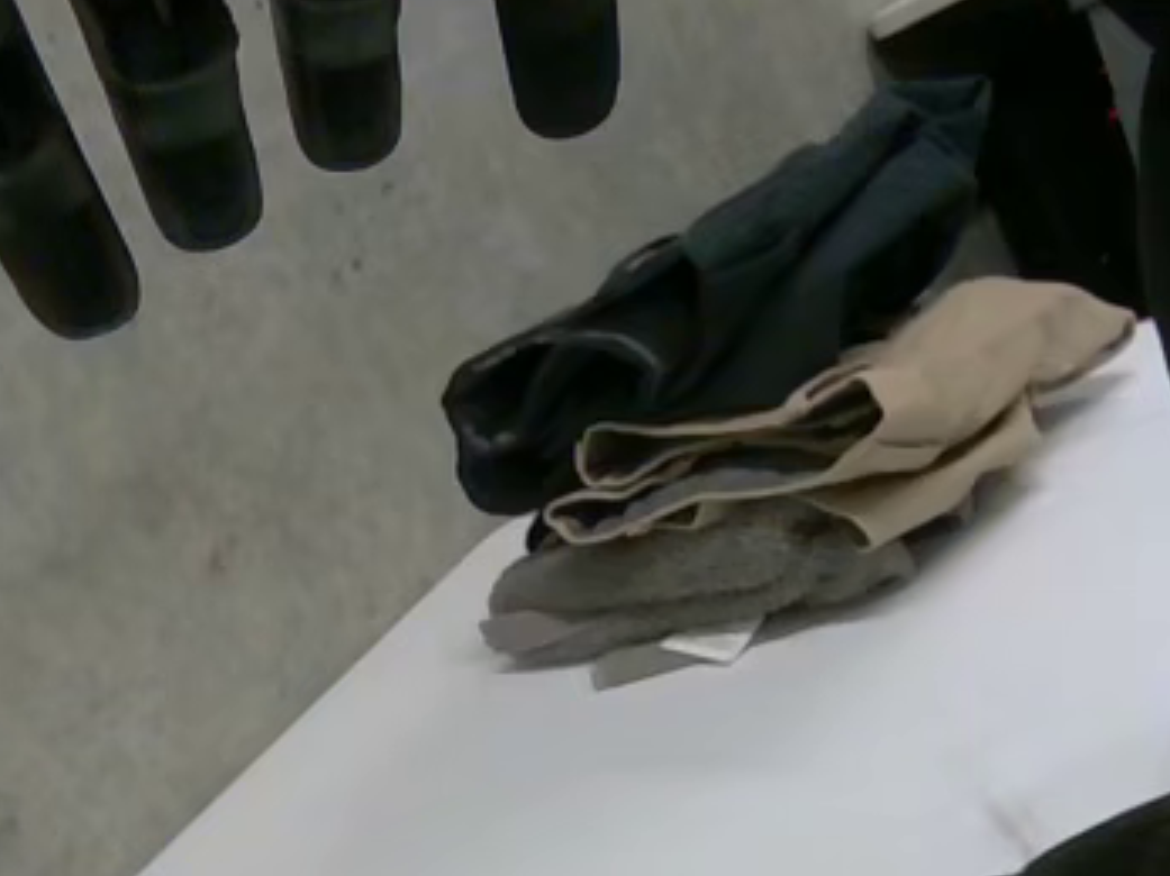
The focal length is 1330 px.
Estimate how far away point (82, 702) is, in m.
0.711
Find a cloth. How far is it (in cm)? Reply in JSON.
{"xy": [810, 264], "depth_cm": 53.0}
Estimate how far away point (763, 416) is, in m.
0.531
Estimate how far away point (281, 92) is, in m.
0.874
